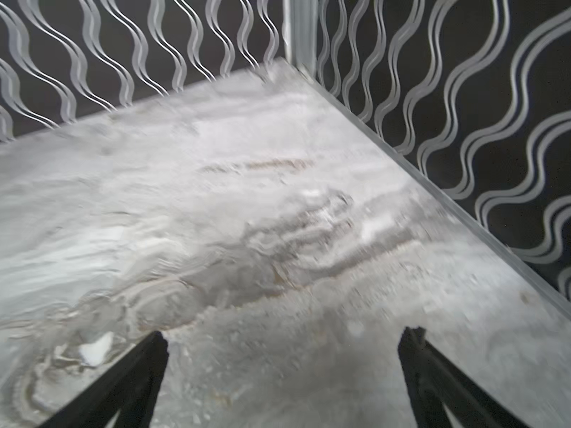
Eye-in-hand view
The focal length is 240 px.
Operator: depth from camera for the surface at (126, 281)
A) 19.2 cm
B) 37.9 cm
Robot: A
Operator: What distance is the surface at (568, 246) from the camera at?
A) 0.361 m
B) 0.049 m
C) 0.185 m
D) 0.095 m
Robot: C
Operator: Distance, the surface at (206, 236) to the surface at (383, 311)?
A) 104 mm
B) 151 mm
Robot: B
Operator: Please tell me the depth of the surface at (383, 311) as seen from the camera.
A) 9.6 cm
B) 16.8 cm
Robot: B
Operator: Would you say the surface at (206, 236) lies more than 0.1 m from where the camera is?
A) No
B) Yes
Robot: B
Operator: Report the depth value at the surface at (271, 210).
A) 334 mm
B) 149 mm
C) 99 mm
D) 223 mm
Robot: D
